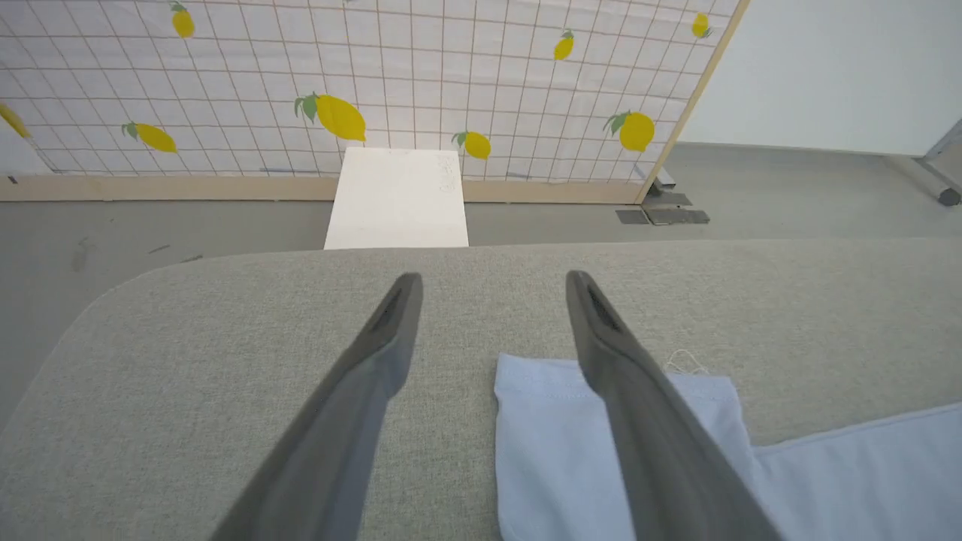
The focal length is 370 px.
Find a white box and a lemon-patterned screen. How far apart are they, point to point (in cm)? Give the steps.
White box: at (398, 199), depth ≈ 60.5 cm
Lemon-patterned screen: at (375, 82), depth ≈ 59.5 cm
Offset in the image plane ≈ 19.2 cm
Depth offset = 60.5 - 59.5 = 1.0 cm
Distance = sqrt(offset in the image plane^2 + depth offset^2) = sqrt(19.2^2 + 1.0^2) = 19.2 cm
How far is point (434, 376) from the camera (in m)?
0.209
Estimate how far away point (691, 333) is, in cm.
24.6
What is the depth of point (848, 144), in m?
1.031
